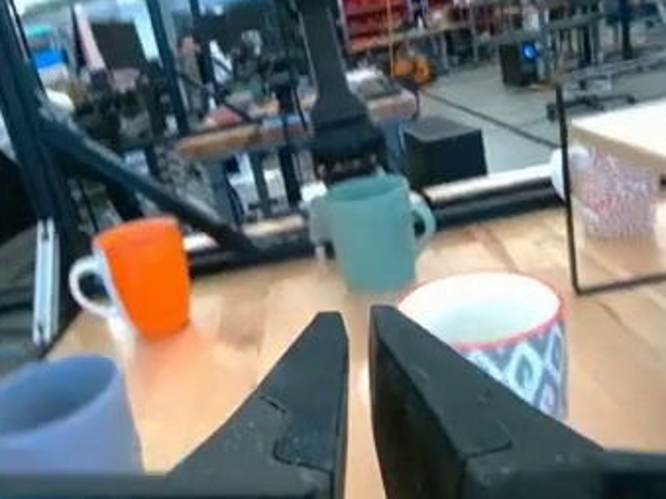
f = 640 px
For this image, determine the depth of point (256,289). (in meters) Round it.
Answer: about 0.70 meters
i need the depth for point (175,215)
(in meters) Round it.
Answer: about 0.75 meters
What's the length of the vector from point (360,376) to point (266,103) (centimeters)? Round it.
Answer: about 193 centimeters
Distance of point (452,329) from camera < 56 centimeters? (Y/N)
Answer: Y
